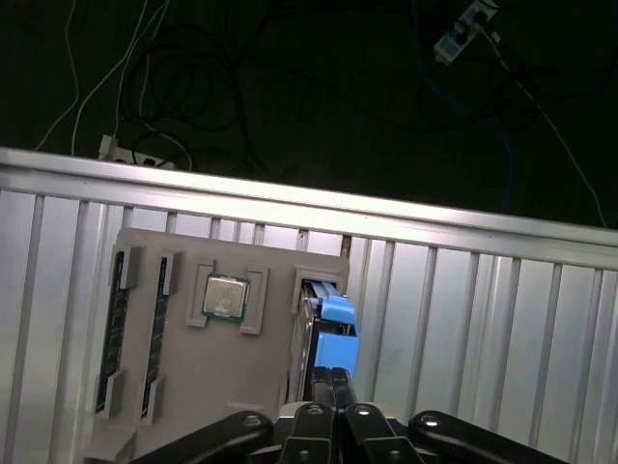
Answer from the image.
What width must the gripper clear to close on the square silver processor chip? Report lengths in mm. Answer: I'd put it at 33 mm.
